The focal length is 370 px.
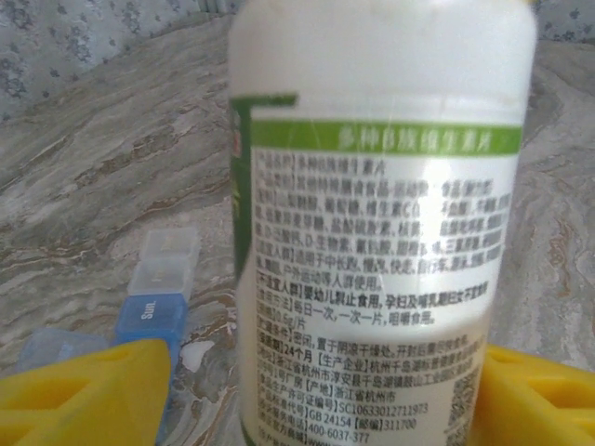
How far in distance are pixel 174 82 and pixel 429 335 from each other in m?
0.537

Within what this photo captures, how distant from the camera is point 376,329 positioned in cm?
4.9

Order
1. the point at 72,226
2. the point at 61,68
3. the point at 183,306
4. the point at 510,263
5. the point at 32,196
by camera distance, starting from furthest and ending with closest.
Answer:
the point at 61,68, the point at 32,196, the point at 72,226, the point at 510,263, the point at 183,306

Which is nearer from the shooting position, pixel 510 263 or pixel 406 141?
pixel 406 141

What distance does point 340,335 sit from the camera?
5.0 centimetres

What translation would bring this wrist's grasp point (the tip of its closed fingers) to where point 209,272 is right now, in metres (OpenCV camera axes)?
(-0.071, 0.002, 0.181)

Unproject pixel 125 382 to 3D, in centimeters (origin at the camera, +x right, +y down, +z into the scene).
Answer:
(-3.5, 3.2, 7.2)

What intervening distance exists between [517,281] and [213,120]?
13.64 inches

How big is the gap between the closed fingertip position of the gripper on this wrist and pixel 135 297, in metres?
0.181

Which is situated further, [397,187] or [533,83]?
[533,83]

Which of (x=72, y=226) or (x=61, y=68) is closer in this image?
(x=72, y=226)

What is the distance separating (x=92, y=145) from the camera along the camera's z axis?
0.407 metres

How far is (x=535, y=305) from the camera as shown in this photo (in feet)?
0.778

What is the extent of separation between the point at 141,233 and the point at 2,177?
20.0 cm

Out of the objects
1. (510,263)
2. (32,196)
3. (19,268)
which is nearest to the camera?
(510,263)

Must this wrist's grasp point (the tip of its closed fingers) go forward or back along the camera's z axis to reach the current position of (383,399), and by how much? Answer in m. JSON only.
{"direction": "back", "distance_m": 0.040}

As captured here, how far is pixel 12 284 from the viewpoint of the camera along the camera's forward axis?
279 millimetres

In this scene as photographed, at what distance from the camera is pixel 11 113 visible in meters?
0.474

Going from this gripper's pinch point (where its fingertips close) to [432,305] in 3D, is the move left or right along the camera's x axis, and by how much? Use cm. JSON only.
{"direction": "right", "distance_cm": 1.7}

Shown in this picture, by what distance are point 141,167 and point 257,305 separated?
1.179 feet

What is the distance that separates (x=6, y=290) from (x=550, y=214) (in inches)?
16.88

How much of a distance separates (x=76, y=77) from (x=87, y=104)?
10.7cm

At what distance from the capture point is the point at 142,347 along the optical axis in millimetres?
84

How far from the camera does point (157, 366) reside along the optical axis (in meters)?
0.086

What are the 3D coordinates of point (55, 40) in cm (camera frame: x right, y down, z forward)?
(-34.7, -25.8, 50.8)

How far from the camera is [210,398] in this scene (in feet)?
0.694

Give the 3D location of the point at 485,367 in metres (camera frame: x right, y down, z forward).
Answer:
(0.037, 0.029, 0.073)
